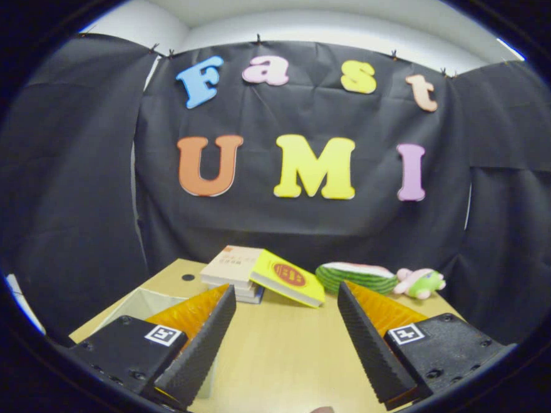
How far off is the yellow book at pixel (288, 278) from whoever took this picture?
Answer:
60 cm
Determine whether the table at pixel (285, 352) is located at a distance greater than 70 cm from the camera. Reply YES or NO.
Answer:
NO
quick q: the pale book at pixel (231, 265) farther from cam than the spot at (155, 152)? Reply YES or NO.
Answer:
NO
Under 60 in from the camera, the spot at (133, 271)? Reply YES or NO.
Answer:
YES
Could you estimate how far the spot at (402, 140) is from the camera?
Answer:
74 cm
